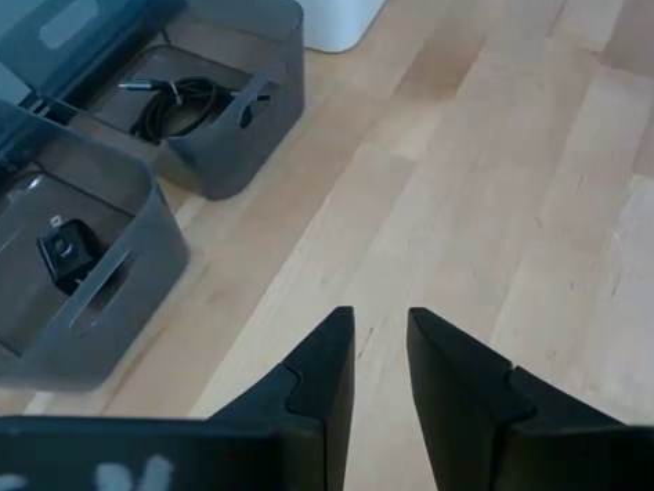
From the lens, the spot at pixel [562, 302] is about 11.2 in away.
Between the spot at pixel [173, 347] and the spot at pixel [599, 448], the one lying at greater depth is the spot at pixel [173, 347].
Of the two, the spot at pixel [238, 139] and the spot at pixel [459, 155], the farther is the spot at pixel [459, 155].
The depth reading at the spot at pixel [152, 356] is 11.2 in.
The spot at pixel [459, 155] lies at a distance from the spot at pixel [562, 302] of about 5.2 in.
